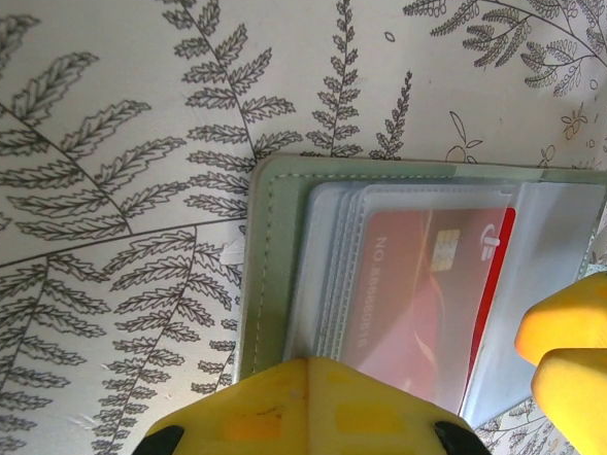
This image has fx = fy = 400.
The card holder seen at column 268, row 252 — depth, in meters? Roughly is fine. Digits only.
0.08
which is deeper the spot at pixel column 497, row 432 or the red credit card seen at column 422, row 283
spot at pixel column 497, row 432
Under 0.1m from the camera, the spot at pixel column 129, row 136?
Yes.
